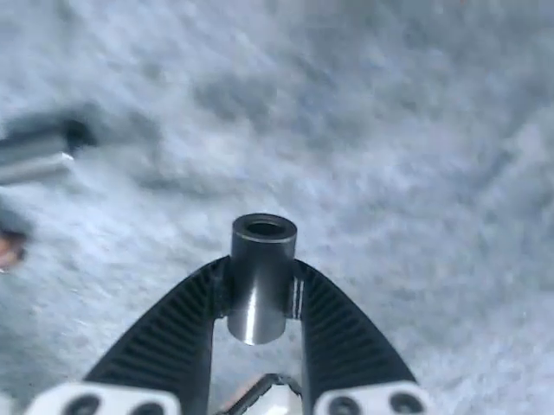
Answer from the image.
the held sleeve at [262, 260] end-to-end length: 0.039 m.
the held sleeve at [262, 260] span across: 0.021 m.
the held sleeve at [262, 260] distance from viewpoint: 0.107 m.
